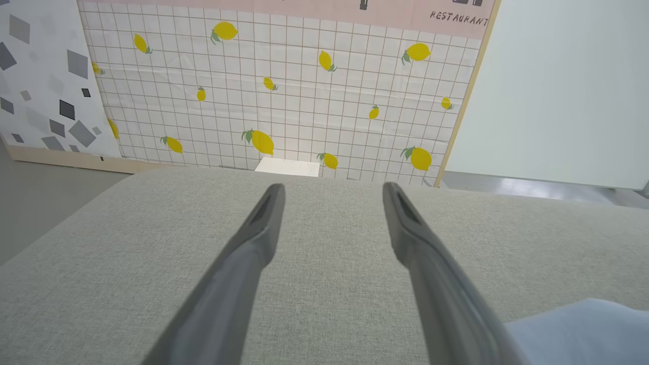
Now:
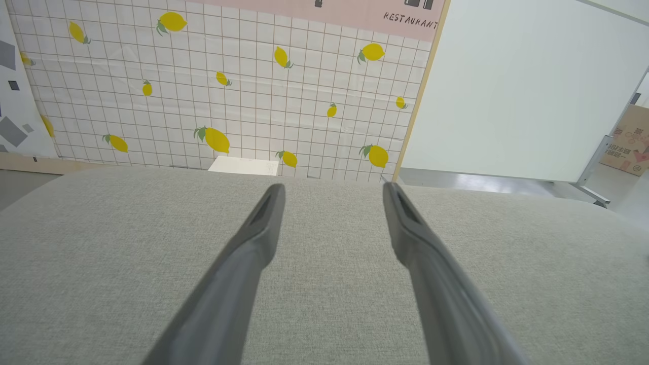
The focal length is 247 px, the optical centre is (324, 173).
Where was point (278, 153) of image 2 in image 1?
[319, 155]
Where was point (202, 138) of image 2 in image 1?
[248, 140]
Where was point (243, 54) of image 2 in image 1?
[289, 59]
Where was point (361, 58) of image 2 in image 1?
[405, 58]
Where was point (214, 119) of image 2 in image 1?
[260, 122]
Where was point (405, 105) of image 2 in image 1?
[451, 106]
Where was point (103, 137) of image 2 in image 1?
[161, 139]
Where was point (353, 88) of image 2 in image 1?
[396, 89]
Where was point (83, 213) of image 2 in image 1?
[159, 209]
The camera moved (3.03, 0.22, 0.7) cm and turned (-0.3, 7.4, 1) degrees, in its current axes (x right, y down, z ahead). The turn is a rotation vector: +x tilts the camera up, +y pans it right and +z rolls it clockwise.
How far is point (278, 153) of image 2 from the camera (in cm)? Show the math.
Same point in image 1: (319, 155)
Lens distortion: small
Without the rotation = (319, 155) rotated by (0.3, -7.4, -1) degrees = (286, 154)
Parallax in x = 286 - 278 = 8 px, too small to triangulate
Depth ≈ 92.0 cm
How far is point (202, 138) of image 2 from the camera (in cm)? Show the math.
Same point in image 1: (248, 140)
Lens distortion: small
Without the rotation = (248, 140) rotated by (0.3, -7.4, -1) degrees = (211, 139)
Parallax in x = 211 - 202 = 9 px, too small to triangulate
Depth ≈ 86.9 cm
